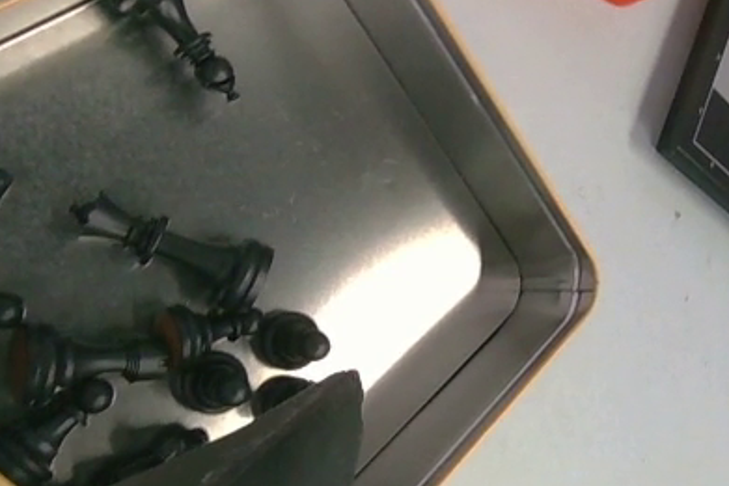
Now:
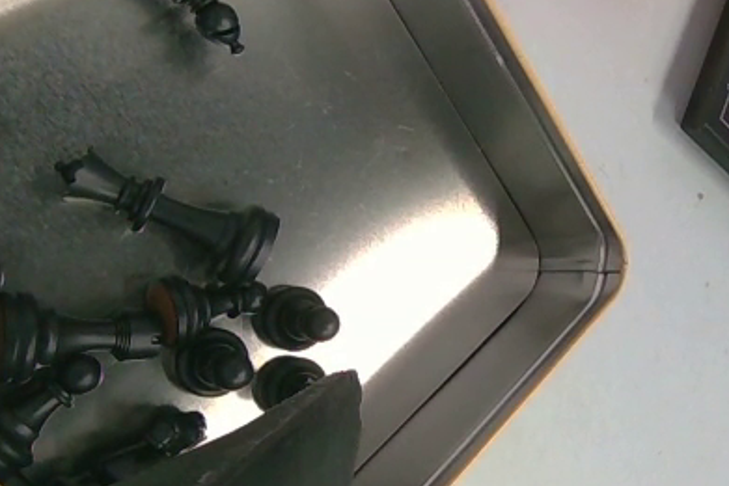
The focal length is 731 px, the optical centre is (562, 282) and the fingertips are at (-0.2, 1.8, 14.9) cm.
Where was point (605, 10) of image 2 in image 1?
[579, 43]
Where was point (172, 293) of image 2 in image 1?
[177, 320]
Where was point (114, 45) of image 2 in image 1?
[122, 97]
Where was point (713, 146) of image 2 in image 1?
[687, 167]
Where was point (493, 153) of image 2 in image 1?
[473, 183]
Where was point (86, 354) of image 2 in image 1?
[100, 377]
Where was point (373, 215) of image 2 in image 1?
[362, 243]
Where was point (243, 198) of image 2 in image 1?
[240, 232]
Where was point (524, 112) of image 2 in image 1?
[499, 145]
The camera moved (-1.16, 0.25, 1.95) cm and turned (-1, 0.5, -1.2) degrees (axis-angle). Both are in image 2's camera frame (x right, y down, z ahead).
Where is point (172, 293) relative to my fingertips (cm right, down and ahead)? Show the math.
Match in image 1: (177, 320)
Lens distortion: small
With the camera's turn undone = (177, 320) rotated by (1, -0.5, 1.2) degrees = (168, 299)
Disparity in y = 299 - 293 = 6 px, too small to triangulate
Depth by eye ≈ 20.2 cm
Right of the camera = (x - centre x) * depth / focal length = (172 - 562) * 20.2 / 731 = -10.8 cm
Down from the camera = (y - centre y) * depth / focal length = (293 - 282) * 20.2 / 731 = 0.3 cm
From the fingertips = (right, down, depth) - fingertips = (-10.8, 0.3, 20.2) - (-0.2, 1.8, 14.9) = (-10.6, -1.5, 5.3) cm
Between the fingers? no
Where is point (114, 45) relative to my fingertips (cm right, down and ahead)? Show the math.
Match in image 1: (122, 97)
Lens distortion: small
With the camera's turn undone = (122, 97) rotated by (1, -0.5, 1.2) degrees = (115, 73)
Disparity in y = 73 - 45 = 28 px
Pixels from centre = 73 - 282 = -209 px
Depth = (focal length * move down - pixels from centre * move ahead) / disparity = (731 * 0.25 - (-209) * 1.95) / 28 = (182.75 - (-407.55)) / 28 = 590.3 / 28 = 21.1 cm
Right of the camera ≈ -13.1 cm
Down from the camera ≈ -6.9 cm
From the fingertips = (right, down, depth) - fingertips = (-13.1, -6.9, 21.1) - (-0.2, 1.8, 14.9) = (-12.9, -8.7, 6.2) cm
Between the fingers? no
